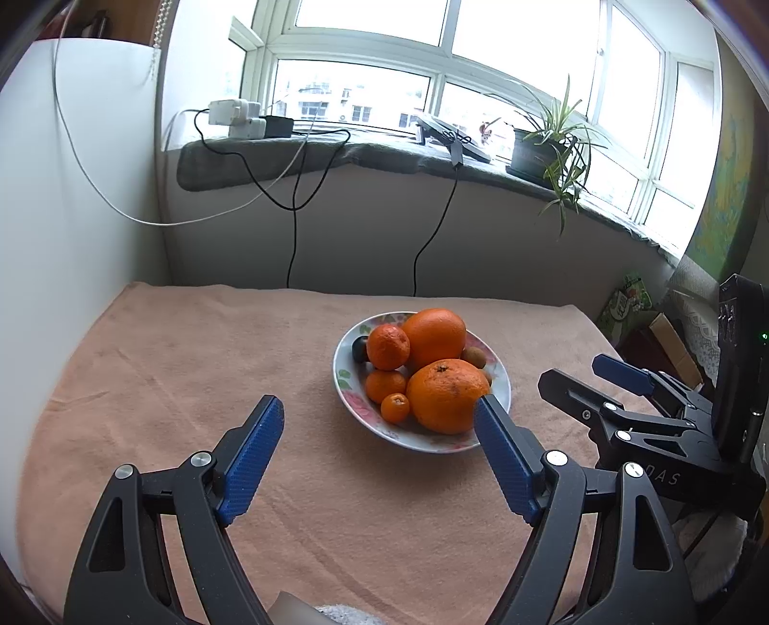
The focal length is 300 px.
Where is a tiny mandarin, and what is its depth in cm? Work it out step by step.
Position in the image: (394, 407)
Edge pixels: (380, 408), (410, 408)
Apparent size = 410 - 380 = 30 px
True size ~ 2.5 cm
Depth = focal length * true size / apparent size = 300 * 2.5 / 30 = 25.0 cm
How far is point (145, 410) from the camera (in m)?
0.21
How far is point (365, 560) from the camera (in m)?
0.16
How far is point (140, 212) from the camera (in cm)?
34.9
